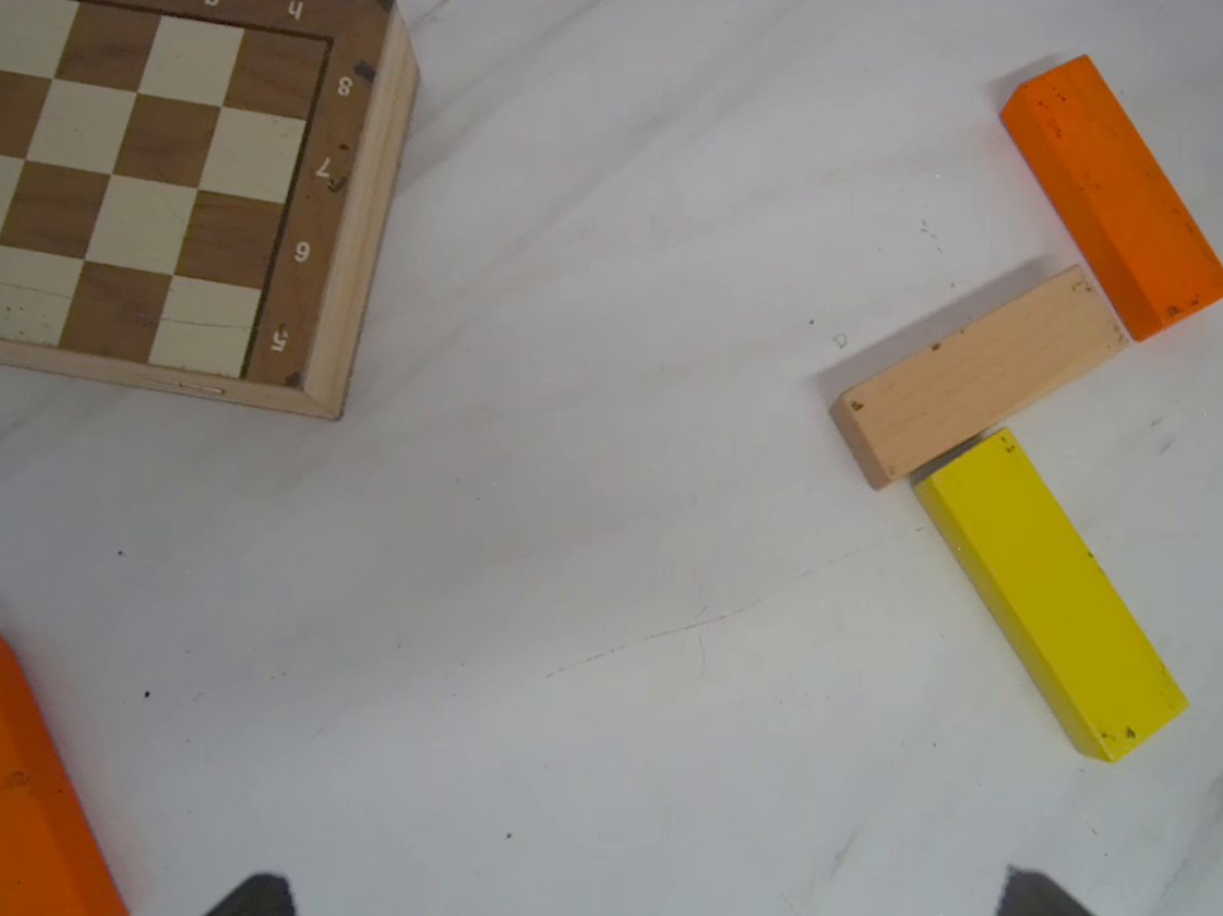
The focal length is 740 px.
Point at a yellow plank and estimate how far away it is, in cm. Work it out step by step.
Location: (1063, 614)
Opposite edges: (1003, 630), (1100, 568)
Apparent span = sqrt((1100 - 1003)^2 + (630 - 568)^2) = 115 px
Physical span ≈ 3.2 cm
Distance = focal length * physical span / apparent span = 740 * 3.2 / 115 = 20.6 cm
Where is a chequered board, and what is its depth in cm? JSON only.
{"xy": [44, 146], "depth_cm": 21.2}
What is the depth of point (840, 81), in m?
0.258
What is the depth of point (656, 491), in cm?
22.9
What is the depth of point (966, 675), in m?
0.220
